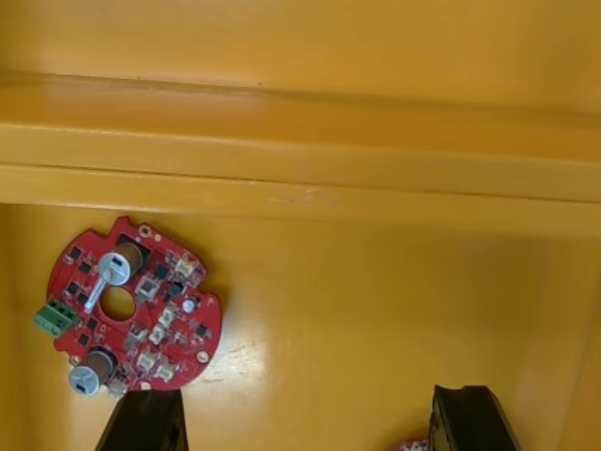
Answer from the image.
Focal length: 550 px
Question: Does the circuit board at (172, 332) fit in 200 millimetres of space side to side?
Answer: Yes.

Question: How far should the jaws open to grab the silver cylinder at (94, 370)? (Unit: millimetres)
Answer: Roughly 14 millimetres.

